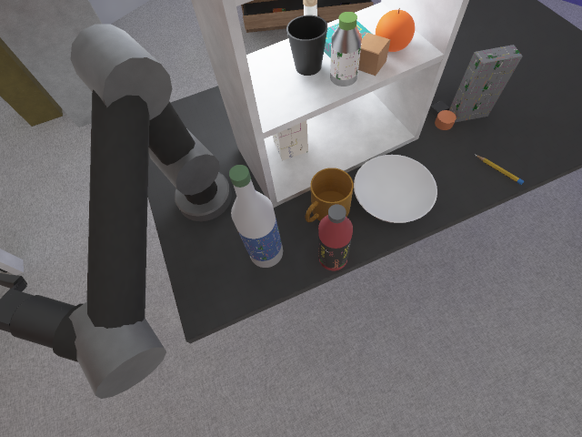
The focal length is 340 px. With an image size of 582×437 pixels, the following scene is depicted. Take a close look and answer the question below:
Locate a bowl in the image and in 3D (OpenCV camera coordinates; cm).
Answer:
(395, 188), at (25.0, -7.1, 82.8)

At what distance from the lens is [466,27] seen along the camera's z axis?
43.24 inches

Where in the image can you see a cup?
[308, 48]

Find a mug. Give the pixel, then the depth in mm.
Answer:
(329, 191), 838 mm

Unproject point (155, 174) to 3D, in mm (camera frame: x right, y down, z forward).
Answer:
(-358, -116, 908)

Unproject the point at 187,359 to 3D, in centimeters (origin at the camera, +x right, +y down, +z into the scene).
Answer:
(-44.3, 60.4, 148.0)

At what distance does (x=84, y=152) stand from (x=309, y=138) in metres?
1.778

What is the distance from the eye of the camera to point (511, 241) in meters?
1.624

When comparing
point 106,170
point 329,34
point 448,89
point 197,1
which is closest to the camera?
point 106,170

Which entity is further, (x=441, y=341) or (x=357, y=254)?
(x=441, y=341)

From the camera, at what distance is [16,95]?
2045 millimetres

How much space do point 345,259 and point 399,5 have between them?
0.545m

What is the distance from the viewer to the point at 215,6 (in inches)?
17.79

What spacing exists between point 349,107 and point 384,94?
0.096 meters

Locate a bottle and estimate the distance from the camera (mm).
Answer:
(346, 50), 588 mm

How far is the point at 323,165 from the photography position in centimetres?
86.3

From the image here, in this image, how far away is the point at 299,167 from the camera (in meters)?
0.864

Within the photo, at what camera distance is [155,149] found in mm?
631

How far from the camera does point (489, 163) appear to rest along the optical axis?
837mm

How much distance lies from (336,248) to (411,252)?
111.4cm
